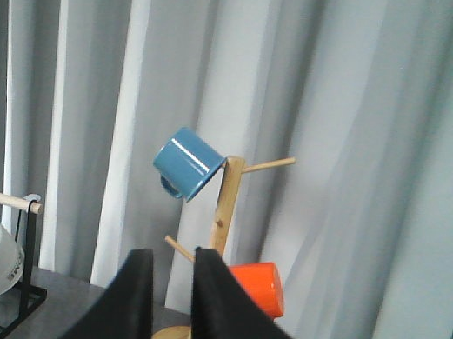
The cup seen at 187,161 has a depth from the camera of 51.0 centimeters.
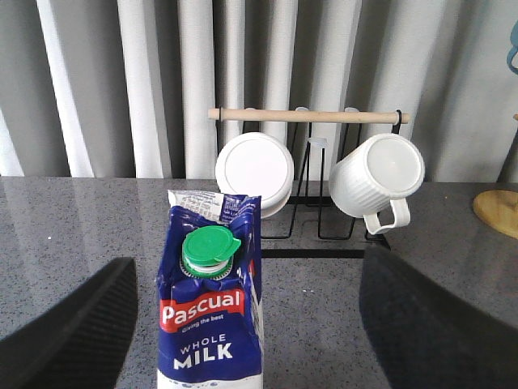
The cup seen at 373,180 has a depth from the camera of 42.3 centimeters.
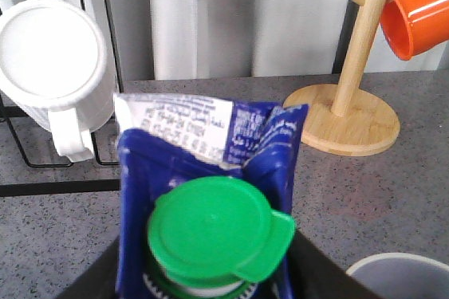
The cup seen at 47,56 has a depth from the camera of 25.3 centimeters.
